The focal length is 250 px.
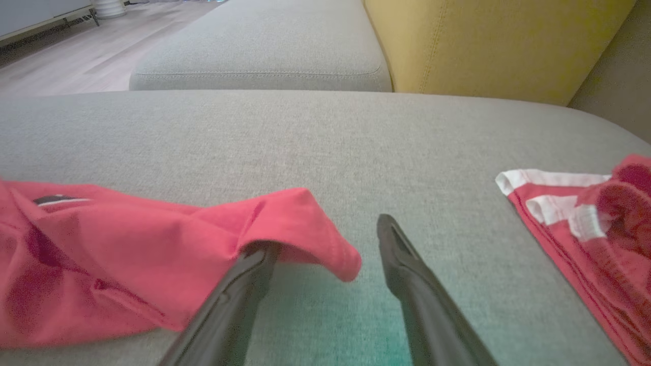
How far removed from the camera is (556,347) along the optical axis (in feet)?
0.395

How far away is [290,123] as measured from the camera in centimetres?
25.3

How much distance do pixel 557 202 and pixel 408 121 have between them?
146 mm

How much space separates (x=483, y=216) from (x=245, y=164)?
18.4 cm

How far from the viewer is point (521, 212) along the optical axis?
0.569ft

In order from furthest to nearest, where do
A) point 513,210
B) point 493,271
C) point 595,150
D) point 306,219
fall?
1. point 595,150
2. point 513,210
3. point 493,271
4. point 306,219

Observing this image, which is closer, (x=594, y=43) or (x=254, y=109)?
(x=254, y=109)

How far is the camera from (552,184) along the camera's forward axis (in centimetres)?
18.3

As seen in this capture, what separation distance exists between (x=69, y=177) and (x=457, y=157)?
0.327 m

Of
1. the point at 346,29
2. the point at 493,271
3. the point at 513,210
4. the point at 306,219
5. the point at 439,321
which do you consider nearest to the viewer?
the point at 439,321

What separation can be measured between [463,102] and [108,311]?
38.6cm

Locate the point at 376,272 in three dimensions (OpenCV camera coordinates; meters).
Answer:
(0.029, 0.040, 0.145)

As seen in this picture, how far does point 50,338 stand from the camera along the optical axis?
107 mm

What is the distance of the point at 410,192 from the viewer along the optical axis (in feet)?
0.610

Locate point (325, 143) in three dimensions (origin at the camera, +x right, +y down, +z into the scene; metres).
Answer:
(0.000, -0.054, 0.227)

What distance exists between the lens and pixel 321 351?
120mm

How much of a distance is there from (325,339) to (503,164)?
0.673 ft

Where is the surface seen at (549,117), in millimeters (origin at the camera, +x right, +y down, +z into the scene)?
(276, -107, 298)

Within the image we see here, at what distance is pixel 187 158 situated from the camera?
0.211 meters

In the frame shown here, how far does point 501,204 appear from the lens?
18.2 cm

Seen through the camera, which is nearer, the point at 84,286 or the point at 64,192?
the point at 84,286

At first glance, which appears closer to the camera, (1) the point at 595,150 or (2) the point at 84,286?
(2) the point at 84,286

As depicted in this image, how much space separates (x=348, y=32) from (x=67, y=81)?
66.29 inches
